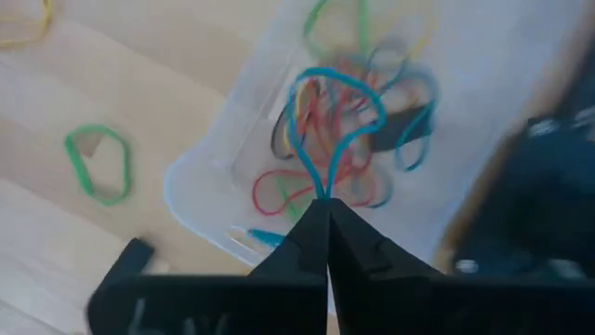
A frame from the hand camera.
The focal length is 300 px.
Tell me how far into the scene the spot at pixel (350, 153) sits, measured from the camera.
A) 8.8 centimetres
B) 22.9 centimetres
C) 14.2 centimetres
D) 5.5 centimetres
B
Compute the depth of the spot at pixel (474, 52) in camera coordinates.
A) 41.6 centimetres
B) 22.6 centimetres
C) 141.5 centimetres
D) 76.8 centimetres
B
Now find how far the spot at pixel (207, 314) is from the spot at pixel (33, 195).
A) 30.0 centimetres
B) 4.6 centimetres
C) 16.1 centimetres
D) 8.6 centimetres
A
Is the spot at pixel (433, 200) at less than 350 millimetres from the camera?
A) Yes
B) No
A
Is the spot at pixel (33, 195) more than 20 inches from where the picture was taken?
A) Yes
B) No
B
